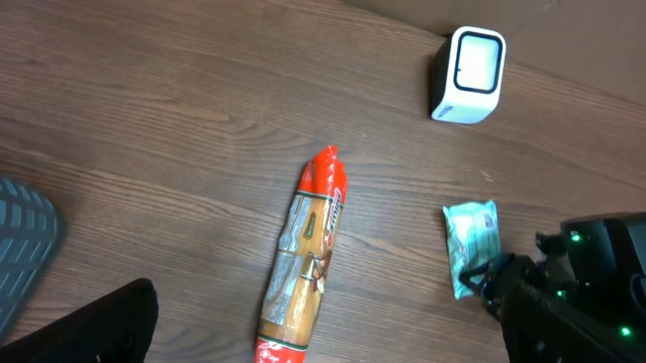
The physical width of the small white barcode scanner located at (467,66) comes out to 10 centimeters.
